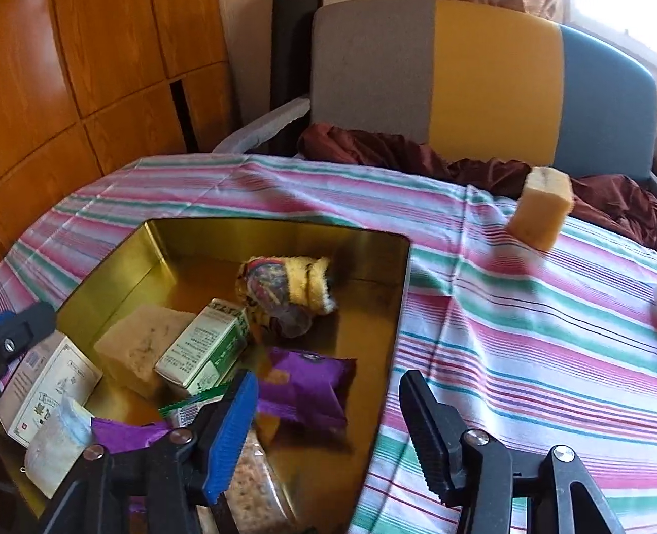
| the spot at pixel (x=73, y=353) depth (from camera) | 17 cm. |
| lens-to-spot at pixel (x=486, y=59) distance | 63 cm. |
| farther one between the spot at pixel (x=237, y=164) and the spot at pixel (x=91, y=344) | The spot at pixel (x=237, y=164). |
